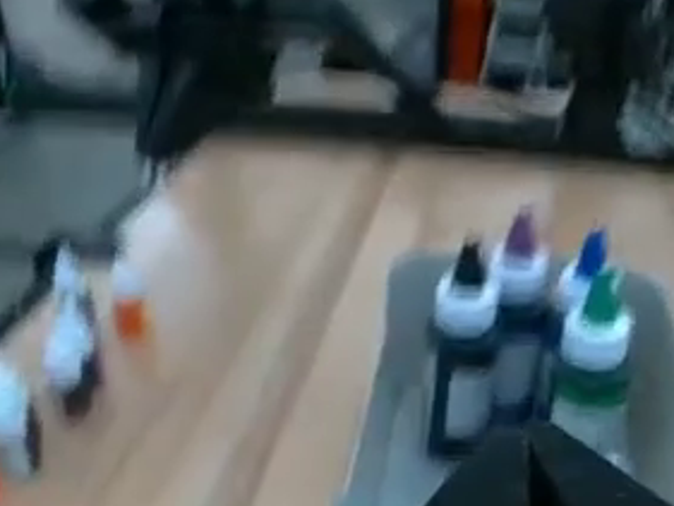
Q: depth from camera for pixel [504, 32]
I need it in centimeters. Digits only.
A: 232.5
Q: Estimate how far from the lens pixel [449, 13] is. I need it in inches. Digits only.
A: 98.2
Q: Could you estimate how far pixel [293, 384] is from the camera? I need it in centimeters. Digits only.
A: 43.9
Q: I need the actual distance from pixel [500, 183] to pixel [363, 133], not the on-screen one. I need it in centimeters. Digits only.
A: 14.7
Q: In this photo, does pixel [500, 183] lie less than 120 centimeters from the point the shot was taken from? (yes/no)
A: Yes.
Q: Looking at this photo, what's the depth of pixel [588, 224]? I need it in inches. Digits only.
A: 23.5
